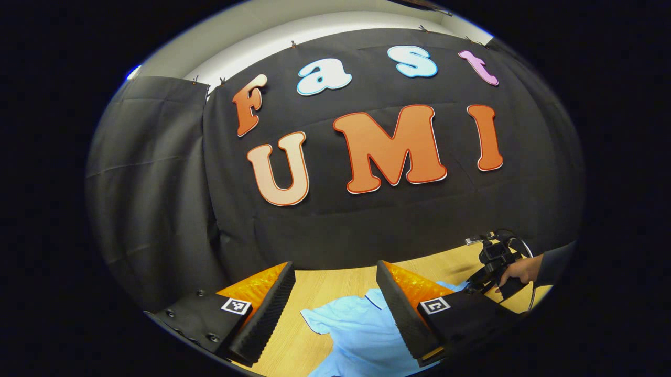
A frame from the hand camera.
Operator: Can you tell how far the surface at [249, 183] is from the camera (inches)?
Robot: 30.3 inches.
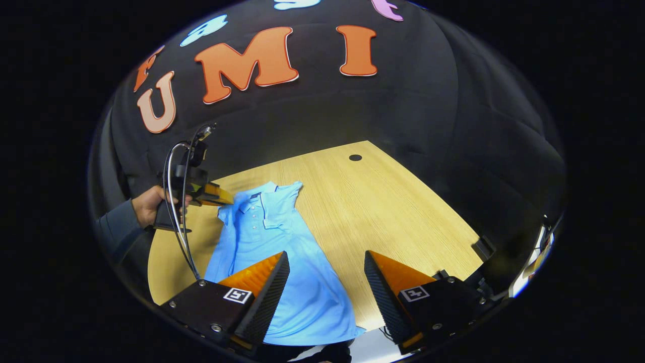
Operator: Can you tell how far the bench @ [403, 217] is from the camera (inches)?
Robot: 14.0 inches.
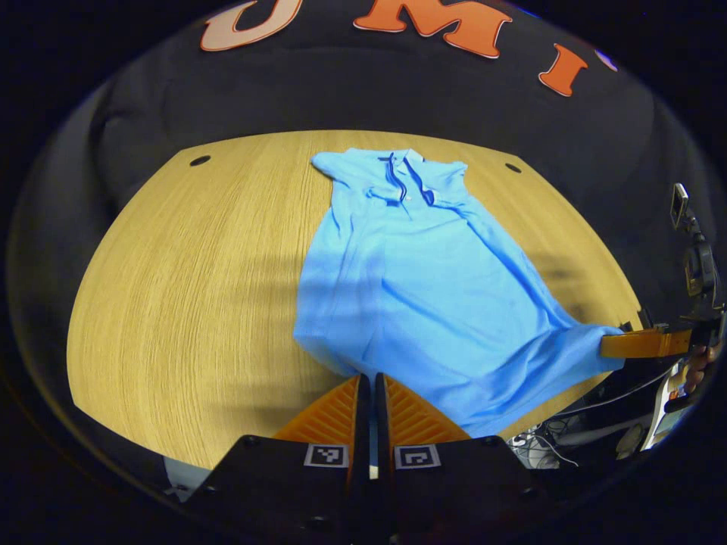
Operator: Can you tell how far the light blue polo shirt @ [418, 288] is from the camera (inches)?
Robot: 10.2 inches.
